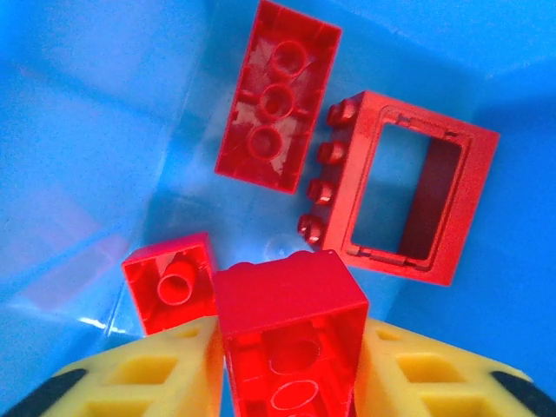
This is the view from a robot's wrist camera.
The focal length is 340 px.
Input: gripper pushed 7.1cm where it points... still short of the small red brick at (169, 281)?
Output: No.
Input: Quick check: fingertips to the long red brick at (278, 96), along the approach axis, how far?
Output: 6.5cm.
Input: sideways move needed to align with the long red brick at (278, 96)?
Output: Left by 0.3cm.
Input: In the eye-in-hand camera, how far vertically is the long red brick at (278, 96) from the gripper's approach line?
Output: Up by 5.5cm.
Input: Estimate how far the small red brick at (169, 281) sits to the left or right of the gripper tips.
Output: Left by 4.5cm.
